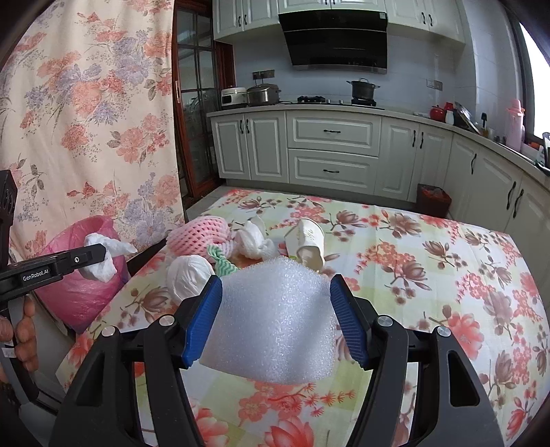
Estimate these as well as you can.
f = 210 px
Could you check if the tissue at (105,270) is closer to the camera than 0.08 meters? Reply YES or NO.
NO
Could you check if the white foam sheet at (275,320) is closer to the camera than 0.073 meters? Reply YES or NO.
NO
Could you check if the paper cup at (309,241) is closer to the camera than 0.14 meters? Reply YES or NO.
NO
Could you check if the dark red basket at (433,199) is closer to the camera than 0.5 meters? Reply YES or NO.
NO
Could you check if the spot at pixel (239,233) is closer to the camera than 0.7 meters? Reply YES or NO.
YES
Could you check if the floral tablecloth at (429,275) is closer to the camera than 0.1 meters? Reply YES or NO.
NO
